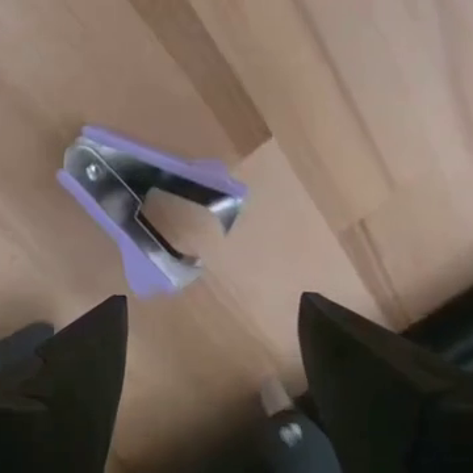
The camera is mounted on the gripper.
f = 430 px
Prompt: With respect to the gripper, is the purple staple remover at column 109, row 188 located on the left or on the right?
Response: left

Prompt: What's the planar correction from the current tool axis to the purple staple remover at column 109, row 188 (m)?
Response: 0.03 meters left, 0.02 meters up

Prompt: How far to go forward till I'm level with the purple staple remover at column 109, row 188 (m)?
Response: 0.04 meters

